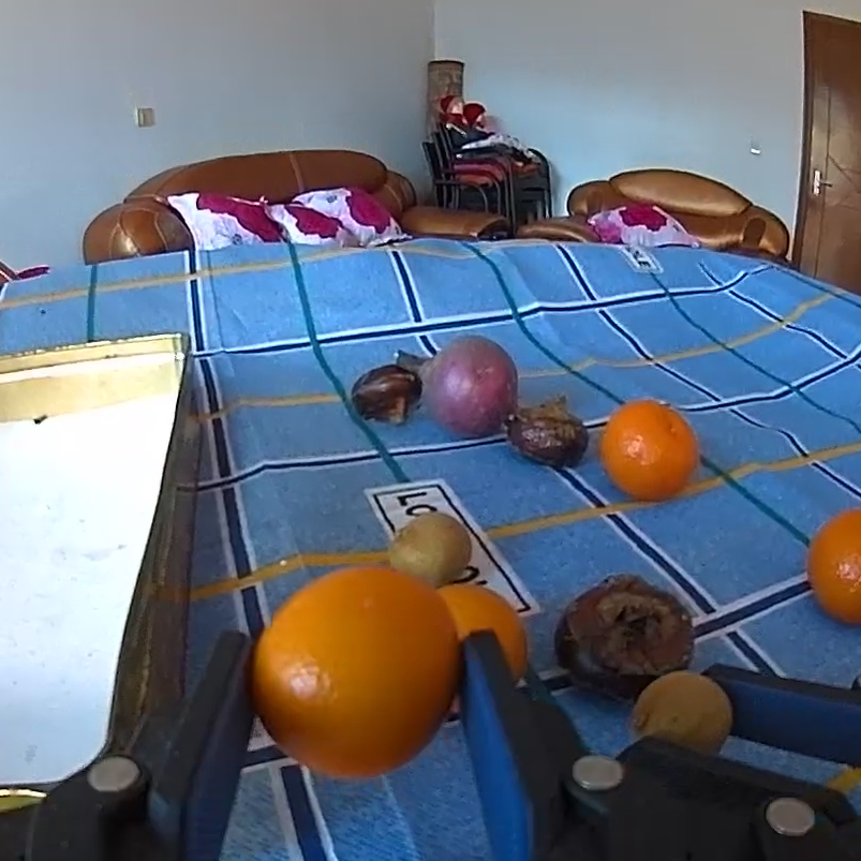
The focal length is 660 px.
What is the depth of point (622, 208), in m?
3.189
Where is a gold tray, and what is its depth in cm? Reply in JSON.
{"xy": [80, 383], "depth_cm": 34.5}
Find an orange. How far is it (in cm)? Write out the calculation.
Location: (354, 668)
Opposite edges: (252, 672), (459, 672)
Apparent size = 459 - 252 = 207 px
Real size ~ 3.5 cm
Depth = focal length * real size / apparent size = 660 * 3.5 / 207 = 11.2 cm
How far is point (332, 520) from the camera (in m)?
0.269
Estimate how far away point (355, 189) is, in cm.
318.3
